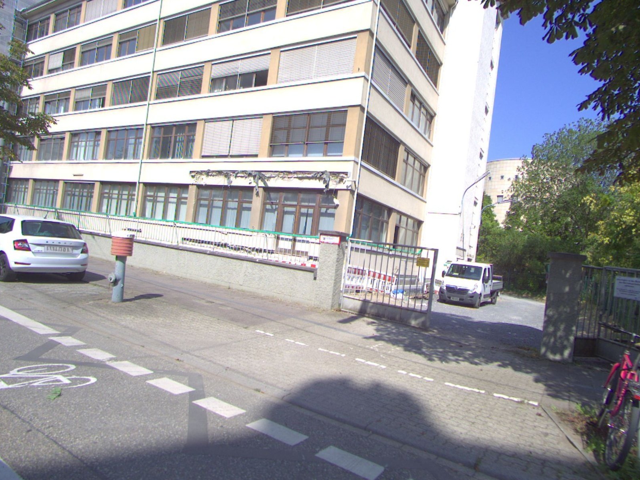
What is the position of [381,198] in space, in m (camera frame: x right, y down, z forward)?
(3.69, -2.36, 23.30)

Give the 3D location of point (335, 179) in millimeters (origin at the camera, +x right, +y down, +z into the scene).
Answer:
(836, -3047, 20638)

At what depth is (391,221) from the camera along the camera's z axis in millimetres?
25078

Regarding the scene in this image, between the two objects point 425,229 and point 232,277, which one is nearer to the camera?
point 232,277

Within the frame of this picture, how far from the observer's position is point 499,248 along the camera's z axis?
42570mm

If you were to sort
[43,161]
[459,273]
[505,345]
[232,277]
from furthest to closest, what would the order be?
[43,161], [459,273], [232,277], [505,345]

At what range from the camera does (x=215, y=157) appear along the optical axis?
85.6 ft

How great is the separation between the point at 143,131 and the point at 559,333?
98.8ft

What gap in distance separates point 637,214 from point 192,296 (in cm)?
1151

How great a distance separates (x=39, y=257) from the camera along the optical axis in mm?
9138

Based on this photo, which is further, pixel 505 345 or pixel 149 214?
pixel 149 214

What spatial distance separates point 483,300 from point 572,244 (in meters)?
25.7

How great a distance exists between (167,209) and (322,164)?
44.3 feet

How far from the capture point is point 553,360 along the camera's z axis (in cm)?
697

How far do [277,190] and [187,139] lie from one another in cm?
914

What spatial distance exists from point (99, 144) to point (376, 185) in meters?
24.3

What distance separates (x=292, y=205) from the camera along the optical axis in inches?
880

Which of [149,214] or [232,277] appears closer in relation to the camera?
[232,277]

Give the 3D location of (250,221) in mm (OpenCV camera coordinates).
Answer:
(-4205, -1088, 24276)

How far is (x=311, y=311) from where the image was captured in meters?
9.32

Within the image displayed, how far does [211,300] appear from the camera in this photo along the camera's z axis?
374 inches

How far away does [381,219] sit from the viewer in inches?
949

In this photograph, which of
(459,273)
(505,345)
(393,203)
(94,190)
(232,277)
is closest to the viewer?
(505,345)
